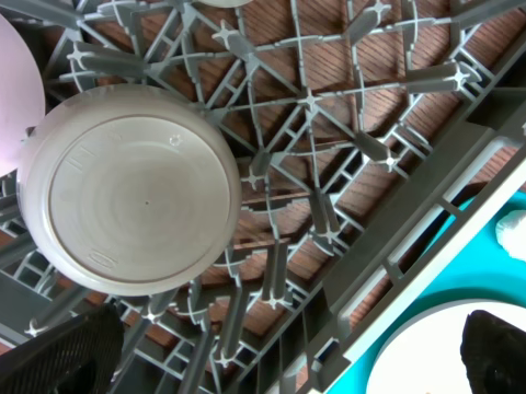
the grey-blue bowl width - 10.1 cm
the grey-blue bowl camera distance - 17.0 cm
